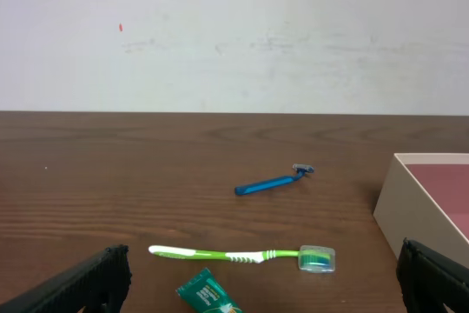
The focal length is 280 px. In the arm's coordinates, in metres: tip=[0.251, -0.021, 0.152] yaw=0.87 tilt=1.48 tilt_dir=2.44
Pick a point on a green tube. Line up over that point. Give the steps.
Green tube: at (202, 292)
Going straight down, the gripper lands: below the image
Offset right in the image ≈ -0.039 m
Offset up in the image ≈ 0.086 m
Image right, in the arm's axes = (cos(yaw), sin(yaw)) = (cos(0.87), sin(0.87)) = (0.645, 0.764)
Image up, in the arm's axes = (-sin(yaw), cos(yaw)) = (-0.764, 0.645)
Move = offset right × image right + offset up × image up = -0.039 × (0.645, 0.764) + 0.086 × (-0.764, 0.645) = (-0.091, 0.026) m
New position = tip + move = (0.251, -0.021) + (-0.091, 0.026) = (0.160, 0.005) m
Length of the move = √((-0.091)² + 0.026²) = 0.095 m
Lined up before the move (within 0.02 m)? 0.095 ≥ 0.02, so no
